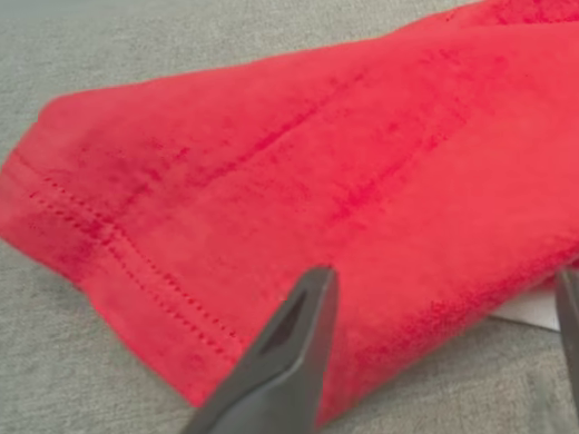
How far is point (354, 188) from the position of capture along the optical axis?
5.37 inches

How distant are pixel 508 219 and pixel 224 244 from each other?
67 mm

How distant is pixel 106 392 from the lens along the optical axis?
5.53 inches

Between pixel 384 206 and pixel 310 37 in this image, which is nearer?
pixel 384 206

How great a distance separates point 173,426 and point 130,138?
0.069 metres

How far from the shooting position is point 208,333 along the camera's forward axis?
12.8 centimetres

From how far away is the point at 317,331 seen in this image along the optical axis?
0.305 ft

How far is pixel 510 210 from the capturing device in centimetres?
11.4

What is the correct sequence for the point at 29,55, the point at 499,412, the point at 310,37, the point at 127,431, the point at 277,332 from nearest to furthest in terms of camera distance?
1. the point at 277,332
2. the point at 499,412
3. the point at 127,431
4. the point at 310,37
5. the point at 29,55

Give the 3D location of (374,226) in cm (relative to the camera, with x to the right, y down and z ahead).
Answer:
(2.0, 0.2, 13.1)

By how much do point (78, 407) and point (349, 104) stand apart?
98 mm

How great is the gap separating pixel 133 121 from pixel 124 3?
159 millimetres

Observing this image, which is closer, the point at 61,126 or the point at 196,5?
the point at 61,126

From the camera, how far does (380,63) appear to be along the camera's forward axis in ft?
0.470

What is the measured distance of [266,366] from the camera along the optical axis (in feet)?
0.278

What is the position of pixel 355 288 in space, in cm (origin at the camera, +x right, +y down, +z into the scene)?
(1.4, 1.6, 12.0)

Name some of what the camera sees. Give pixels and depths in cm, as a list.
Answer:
- stitched hem (107, 253): 14.2 cm

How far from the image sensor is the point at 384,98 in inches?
5.55
